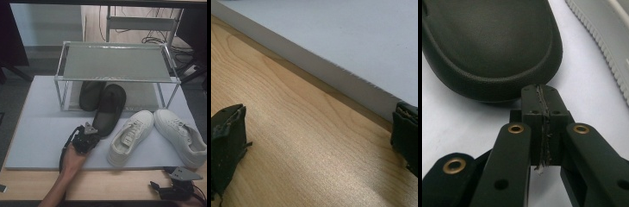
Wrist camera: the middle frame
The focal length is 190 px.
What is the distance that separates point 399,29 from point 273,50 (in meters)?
0.091

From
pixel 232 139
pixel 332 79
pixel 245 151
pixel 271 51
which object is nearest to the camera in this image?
pixel 232 139

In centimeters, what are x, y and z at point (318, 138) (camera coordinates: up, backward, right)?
(-2.0, -10.5, 0.2)

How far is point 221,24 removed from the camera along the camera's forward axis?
0.536 ft

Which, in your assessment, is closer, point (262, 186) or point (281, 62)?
point (262, 186)

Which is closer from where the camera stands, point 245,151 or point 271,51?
point 245,151

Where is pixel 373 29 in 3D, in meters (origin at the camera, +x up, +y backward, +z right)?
(0.051, -0.132, 0.041)

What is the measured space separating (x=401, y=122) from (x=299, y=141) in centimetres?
5.2

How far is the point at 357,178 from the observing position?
94 millimetres

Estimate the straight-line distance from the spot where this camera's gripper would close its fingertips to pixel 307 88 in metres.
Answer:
0.022

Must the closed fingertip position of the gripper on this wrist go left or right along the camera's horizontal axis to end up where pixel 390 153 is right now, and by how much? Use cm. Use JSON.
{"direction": "right", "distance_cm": 3.9}

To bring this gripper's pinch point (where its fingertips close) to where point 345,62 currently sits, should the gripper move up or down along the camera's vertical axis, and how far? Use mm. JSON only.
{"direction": "up", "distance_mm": 31}

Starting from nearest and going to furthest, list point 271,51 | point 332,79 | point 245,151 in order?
point 245,151 < point 332,79 < point 271,51

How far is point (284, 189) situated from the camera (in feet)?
0.294

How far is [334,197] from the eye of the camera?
0.291ft

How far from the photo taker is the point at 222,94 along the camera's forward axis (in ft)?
0.393

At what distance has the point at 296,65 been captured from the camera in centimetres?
13.6

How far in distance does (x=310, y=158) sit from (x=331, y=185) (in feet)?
0.054

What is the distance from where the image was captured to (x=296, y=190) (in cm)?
8.9

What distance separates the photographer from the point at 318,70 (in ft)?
0.405

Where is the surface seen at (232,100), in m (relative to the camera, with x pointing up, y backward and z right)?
(0.002, -0.118, -0.053)

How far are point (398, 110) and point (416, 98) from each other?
0.074ft

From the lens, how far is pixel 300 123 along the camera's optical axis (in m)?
0.110

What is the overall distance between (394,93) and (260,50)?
10.2 cm

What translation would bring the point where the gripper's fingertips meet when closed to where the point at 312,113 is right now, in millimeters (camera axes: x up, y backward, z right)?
(0, -2, -3)

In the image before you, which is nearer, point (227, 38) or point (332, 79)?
point (332, 79)

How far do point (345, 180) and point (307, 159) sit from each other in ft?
0.068
